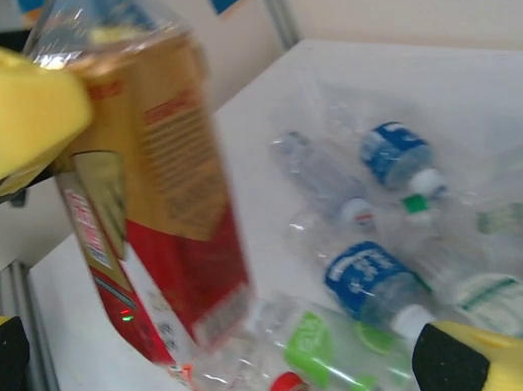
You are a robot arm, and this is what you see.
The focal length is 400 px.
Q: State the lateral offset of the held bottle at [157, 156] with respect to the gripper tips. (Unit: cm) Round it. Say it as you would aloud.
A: two centimetres to the left
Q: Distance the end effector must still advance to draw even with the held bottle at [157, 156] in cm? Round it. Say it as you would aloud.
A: six centimetres
